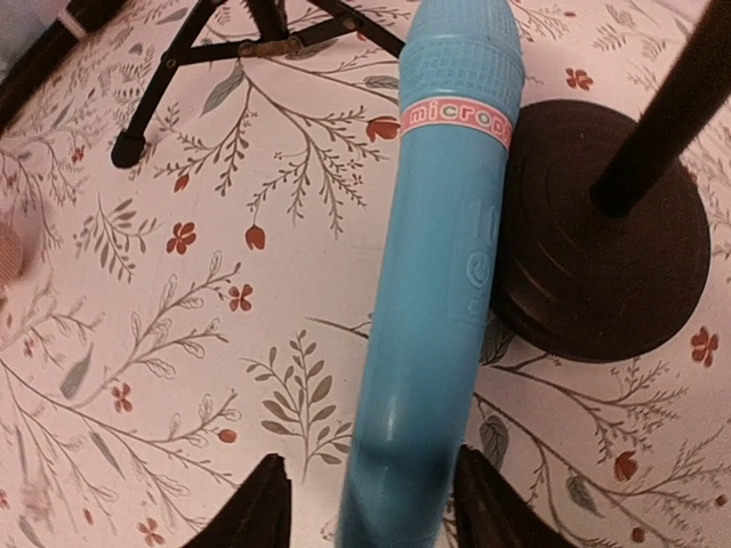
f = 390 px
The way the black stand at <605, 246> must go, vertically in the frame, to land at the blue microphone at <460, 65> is up.
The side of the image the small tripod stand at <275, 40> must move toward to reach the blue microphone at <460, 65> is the right.
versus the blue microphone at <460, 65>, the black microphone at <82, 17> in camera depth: farther
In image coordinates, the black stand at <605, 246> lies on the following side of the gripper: right.
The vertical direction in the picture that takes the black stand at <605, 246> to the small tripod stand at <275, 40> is up.
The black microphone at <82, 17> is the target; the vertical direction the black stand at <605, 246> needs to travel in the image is up.
